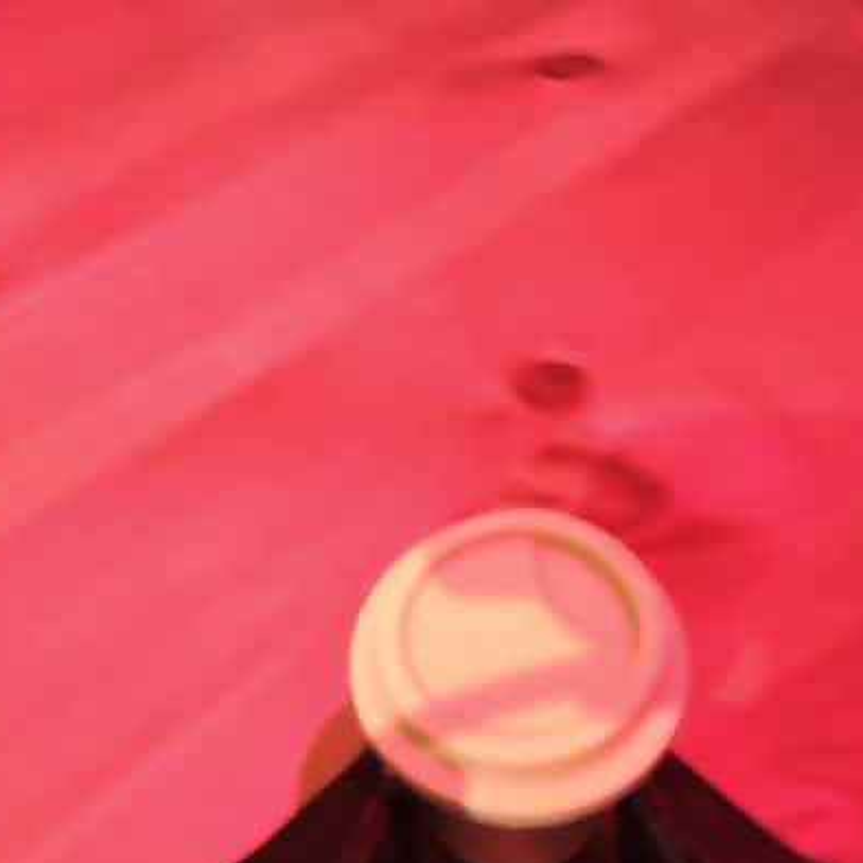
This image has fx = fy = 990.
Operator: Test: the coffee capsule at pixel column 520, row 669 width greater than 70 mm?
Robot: No
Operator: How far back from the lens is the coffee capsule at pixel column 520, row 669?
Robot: 4.0 in
